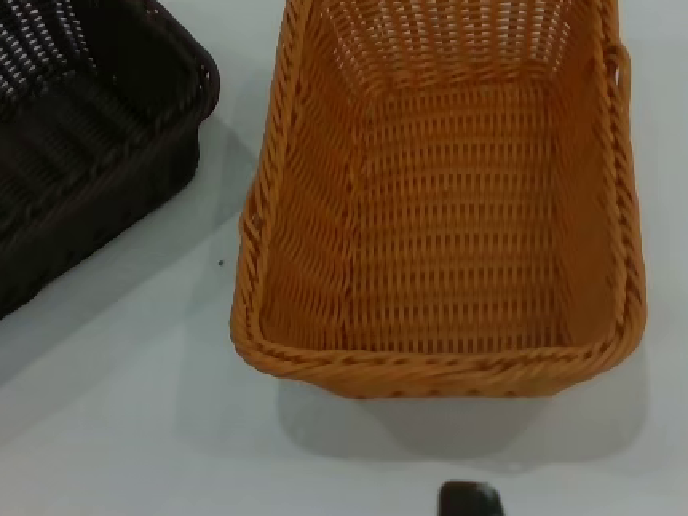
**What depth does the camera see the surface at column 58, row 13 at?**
67.5 centimeters.

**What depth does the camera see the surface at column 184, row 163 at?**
60.7 centimeters.

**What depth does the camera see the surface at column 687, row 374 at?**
50.2 centimeters.

